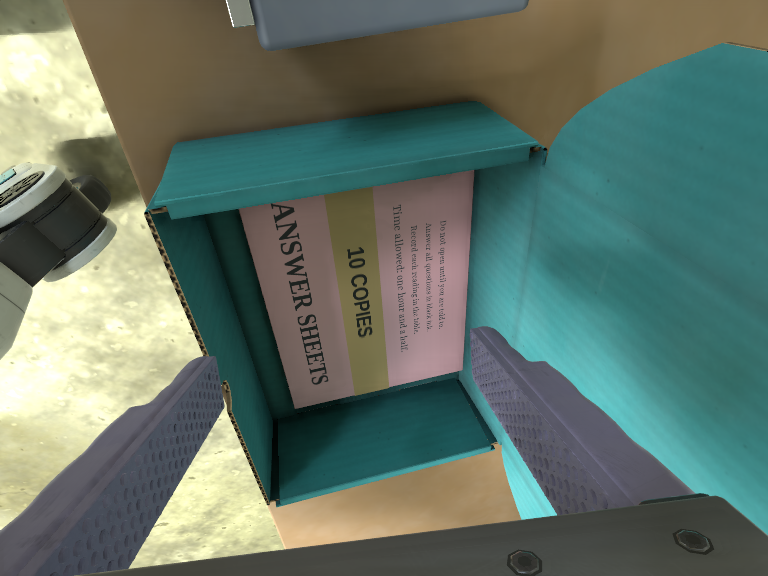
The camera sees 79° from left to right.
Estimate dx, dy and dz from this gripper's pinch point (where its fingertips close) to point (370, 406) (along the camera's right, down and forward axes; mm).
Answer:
(4, 69, 204)

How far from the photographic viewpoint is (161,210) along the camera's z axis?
0.667 ft

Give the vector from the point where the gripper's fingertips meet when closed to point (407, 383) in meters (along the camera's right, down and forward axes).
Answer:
(0.037, 0.051, 0.215)

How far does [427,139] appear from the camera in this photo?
23.5 cm

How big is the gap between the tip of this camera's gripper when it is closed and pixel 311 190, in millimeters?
80

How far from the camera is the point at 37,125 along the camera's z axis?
914mm

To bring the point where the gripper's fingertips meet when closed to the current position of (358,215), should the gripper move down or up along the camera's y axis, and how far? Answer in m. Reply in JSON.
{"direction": "up", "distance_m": 0.081}

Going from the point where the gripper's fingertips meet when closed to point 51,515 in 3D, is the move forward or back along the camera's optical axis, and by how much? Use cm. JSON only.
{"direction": "back", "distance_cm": 10.3}

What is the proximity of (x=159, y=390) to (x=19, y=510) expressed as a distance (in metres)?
0.703

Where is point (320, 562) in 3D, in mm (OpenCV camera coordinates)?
(-9, 40, 68)

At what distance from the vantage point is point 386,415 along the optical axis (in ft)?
1.315

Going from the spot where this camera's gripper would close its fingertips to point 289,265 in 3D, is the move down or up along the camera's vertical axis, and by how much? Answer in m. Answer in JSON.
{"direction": "up", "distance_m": 0.049}

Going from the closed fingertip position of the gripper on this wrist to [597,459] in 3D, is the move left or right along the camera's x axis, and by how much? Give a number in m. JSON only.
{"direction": "right", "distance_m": 0.063}

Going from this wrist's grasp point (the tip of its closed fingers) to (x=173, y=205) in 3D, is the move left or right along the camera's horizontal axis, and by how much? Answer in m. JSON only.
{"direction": "left", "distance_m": 0.074}

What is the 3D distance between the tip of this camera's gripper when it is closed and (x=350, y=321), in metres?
0.143

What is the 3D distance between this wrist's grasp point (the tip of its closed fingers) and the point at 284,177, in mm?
89

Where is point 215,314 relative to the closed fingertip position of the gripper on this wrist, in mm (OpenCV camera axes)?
(-84, -19, 73)

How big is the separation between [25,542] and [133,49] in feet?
0.725

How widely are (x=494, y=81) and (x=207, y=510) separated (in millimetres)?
1937

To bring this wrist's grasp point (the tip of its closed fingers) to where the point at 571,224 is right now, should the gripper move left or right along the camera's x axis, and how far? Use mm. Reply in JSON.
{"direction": "right", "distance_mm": 104}
